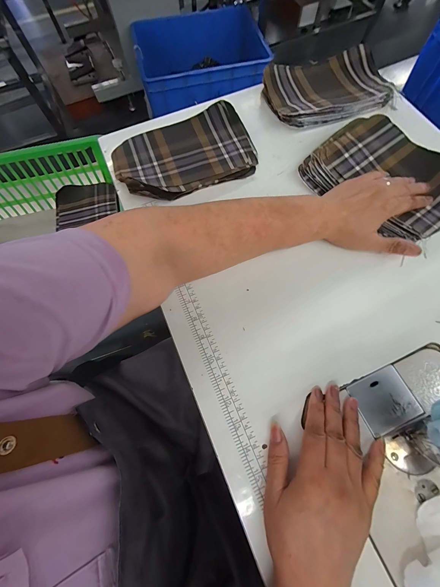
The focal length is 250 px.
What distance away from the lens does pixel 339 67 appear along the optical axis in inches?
17.34

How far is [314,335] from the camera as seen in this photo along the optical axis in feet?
0.98

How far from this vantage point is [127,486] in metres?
0.22

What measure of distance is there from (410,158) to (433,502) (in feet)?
1.43

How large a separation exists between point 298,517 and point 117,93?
2043 mm

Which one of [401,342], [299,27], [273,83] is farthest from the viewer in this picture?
[299,27]

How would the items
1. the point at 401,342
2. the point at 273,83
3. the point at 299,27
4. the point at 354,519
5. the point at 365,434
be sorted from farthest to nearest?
1. the point at 299,27
2. the point at 273,83
3. the point at 401,342
4. the point at 365,434
5. the point at 354,519

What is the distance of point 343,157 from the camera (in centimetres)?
37.6

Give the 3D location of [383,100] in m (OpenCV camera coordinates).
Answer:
(0.271, -0.321, 0.408)

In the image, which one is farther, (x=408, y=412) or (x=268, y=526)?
(x=408, y=412)

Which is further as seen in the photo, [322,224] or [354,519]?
[322,224]

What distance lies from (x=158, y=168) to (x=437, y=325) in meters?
0.44

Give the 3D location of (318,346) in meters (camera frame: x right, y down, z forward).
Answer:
(0.119, 0.063, 0.296)

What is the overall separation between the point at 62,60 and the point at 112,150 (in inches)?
78.18

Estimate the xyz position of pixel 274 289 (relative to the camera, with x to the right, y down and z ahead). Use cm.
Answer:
(7.0, -0.5, 31.8)

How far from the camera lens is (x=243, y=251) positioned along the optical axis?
0.952 ft

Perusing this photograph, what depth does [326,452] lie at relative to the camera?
233 millimetres

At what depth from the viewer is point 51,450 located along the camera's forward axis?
18.5 cm

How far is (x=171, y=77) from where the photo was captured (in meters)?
1.08

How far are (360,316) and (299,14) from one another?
8.535 ft

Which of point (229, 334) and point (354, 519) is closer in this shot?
point (354, 519)

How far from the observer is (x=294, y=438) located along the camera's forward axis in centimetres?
26.1

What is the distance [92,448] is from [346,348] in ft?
0.92
